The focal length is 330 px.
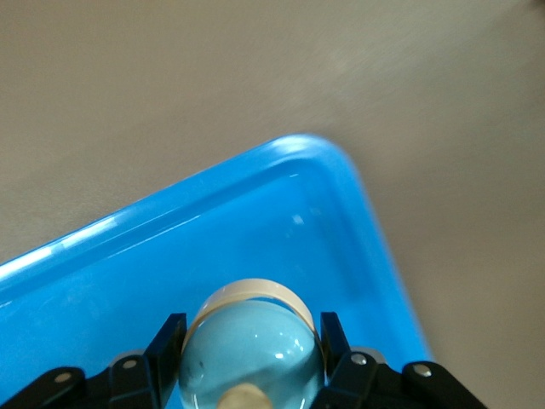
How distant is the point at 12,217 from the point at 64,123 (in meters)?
0.070

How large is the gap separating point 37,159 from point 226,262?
0.138 meters

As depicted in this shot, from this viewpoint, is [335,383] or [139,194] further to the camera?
[139,194]

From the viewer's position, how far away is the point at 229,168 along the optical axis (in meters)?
0.184

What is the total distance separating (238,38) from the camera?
0.207 m

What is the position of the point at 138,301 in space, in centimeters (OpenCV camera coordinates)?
(-9.2, 6.5, 22.3)

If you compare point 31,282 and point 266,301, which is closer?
point 266,301

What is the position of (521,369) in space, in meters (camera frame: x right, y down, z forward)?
(0.191, 0.126, 0.252)

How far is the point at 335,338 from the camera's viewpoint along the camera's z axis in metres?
0.128

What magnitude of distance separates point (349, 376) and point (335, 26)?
200 millimetres

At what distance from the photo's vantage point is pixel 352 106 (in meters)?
0.217

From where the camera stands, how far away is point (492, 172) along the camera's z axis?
9.06 inches

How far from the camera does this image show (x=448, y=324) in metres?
0.243

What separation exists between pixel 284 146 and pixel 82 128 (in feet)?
0.430

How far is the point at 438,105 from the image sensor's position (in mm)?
221

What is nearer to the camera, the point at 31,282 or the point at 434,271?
the point at 31,282

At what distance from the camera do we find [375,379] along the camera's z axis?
10.4 centimetres

